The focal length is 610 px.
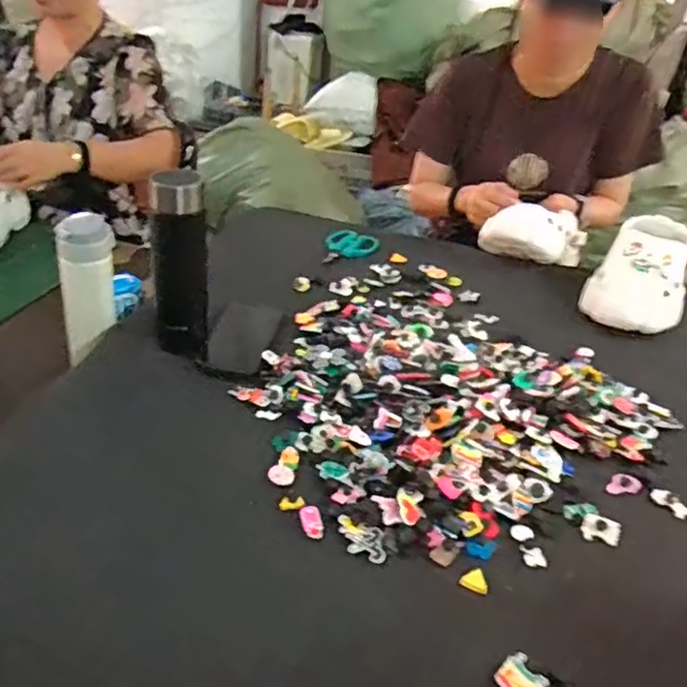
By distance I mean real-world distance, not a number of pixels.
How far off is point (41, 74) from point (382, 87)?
1.762 metres

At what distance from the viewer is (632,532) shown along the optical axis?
0.576 metres

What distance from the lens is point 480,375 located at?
2.319 feet

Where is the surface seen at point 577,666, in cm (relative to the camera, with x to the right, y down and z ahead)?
(16.9, 23.5, 45.6)

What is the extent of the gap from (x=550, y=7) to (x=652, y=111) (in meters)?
0.296

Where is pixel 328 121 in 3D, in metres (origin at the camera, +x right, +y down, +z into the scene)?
(-0.067, -0.956, 2.673)

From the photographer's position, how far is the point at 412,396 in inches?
26.41

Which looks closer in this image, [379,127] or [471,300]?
[471,300]

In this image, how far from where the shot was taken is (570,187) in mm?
1194

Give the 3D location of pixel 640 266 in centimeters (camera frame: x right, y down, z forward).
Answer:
(41.2, -10.6, 89.4)

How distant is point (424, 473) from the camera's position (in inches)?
22.63

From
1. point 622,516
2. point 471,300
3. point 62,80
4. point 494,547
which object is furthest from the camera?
point 62,80

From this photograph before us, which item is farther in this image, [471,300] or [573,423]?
[471,300]

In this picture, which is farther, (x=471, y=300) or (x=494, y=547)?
(x=471, y=300)

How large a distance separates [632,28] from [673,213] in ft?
3.039

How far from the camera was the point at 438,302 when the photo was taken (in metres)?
0.888

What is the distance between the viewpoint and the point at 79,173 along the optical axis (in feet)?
3.746

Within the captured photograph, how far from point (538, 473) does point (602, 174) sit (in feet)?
2.563

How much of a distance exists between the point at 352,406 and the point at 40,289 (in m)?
0.623

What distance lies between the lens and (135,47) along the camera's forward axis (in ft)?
4.232

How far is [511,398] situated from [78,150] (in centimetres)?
94.3

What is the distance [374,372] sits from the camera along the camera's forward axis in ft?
2.298

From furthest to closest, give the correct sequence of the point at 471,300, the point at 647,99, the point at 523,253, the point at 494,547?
1. the point at 647,99
2. the point at 523,253
3. the point at 471,300
4. the point at 494,547
